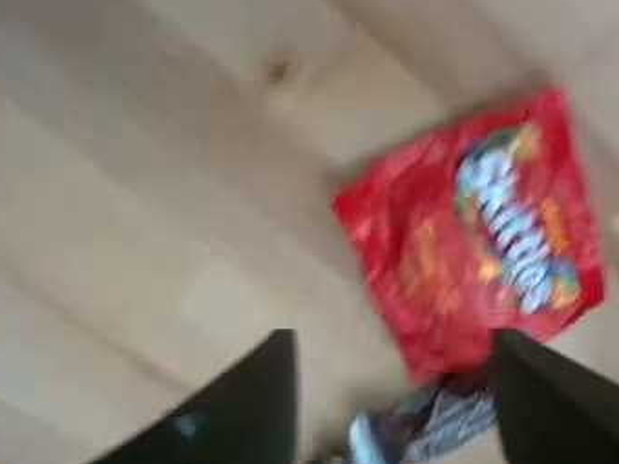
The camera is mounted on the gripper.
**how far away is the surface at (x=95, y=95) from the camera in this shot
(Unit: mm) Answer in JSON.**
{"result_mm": 170}

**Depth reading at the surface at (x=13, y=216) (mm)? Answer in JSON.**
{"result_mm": 185}

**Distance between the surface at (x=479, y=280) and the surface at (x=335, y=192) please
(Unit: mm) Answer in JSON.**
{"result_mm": 55}

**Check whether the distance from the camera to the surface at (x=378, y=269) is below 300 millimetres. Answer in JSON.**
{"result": true}

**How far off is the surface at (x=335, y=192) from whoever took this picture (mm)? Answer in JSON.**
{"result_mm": 185}

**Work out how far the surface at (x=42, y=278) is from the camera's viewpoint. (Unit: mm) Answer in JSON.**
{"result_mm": 195}

